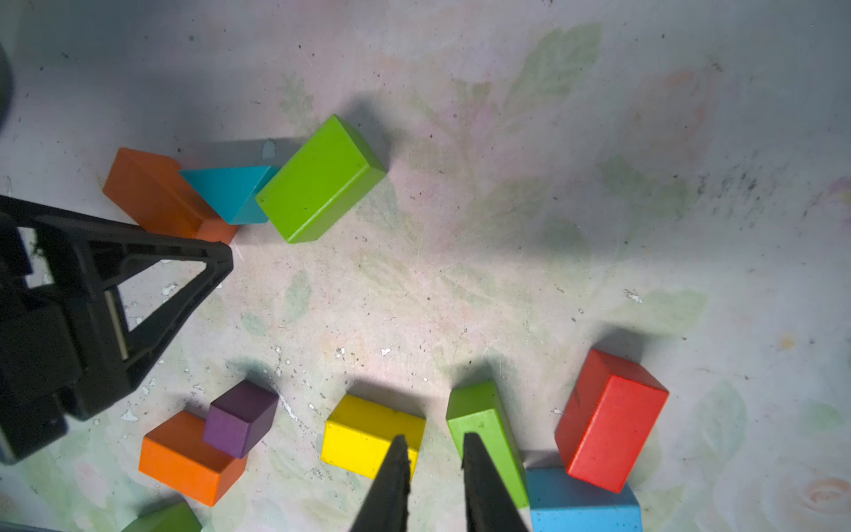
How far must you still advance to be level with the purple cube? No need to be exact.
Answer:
About 67 mm
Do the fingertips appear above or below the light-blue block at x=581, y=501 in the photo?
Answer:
Above
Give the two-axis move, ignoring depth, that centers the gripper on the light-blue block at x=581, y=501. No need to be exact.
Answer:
87 mm right, then 97 mm down
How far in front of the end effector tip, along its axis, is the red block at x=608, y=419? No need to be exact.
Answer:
About 44 mm
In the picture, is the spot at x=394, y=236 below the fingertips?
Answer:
No
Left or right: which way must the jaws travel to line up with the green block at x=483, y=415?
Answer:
Right
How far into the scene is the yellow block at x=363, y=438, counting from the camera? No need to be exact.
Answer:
About 178 mm
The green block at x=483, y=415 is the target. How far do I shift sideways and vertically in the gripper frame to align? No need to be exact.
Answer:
30 mm right, then 50 mm down
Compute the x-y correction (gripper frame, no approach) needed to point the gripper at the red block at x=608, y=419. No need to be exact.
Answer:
92 mm right, then 44 mm down
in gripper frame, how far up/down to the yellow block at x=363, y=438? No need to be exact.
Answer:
75 mm down
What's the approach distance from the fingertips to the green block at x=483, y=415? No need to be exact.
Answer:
About 51 mm
